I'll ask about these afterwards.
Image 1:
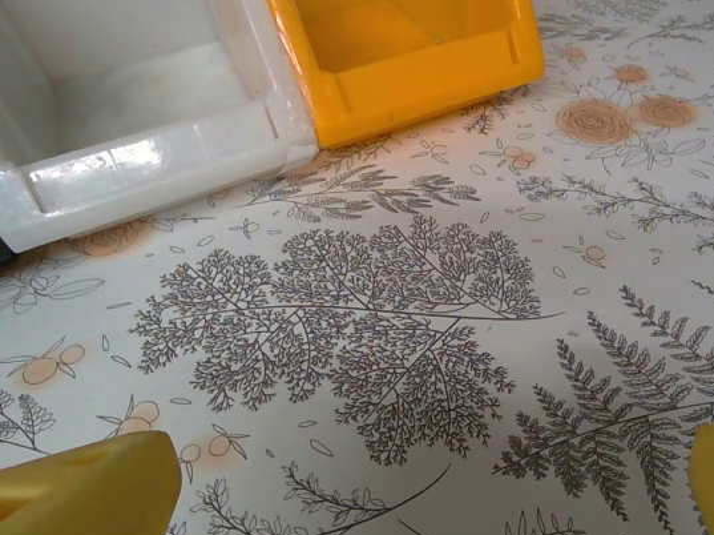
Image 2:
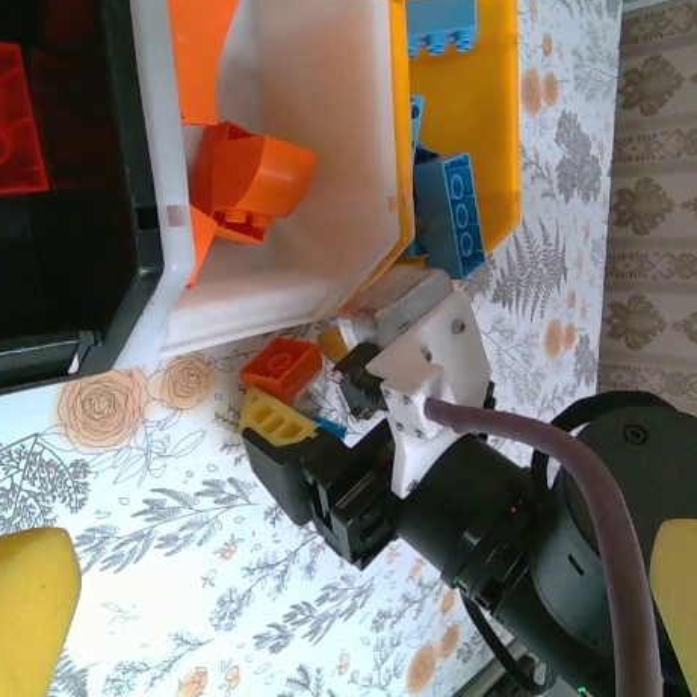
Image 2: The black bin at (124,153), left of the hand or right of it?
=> Left
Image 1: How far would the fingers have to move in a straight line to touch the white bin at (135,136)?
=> 0.178 m
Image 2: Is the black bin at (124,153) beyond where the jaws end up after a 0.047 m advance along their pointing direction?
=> Yes
